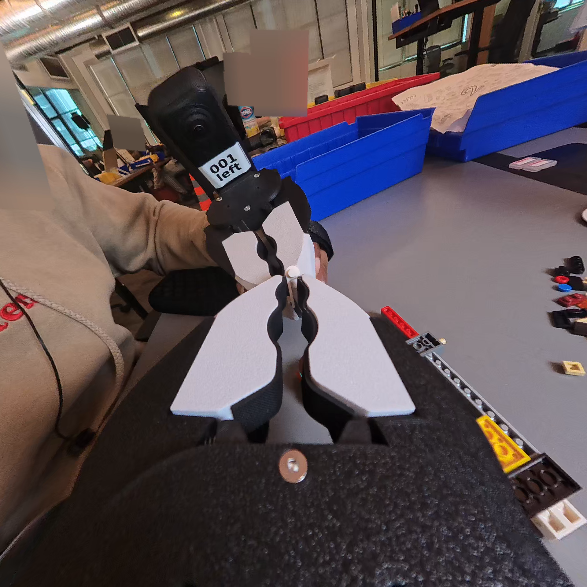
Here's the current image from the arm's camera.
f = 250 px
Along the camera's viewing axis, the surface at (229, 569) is 3.8 cm out.
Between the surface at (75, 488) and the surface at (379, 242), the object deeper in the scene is the surface at (379, 242).
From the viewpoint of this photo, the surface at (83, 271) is 26.4 cm away.
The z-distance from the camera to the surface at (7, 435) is 16.5 cm.
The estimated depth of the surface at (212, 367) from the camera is 7.5 cm.
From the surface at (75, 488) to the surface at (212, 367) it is 3.6 cm.
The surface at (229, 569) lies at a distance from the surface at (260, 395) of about 3.3 cm.
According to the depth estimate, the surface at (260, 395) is 6.8 cm from the camera.
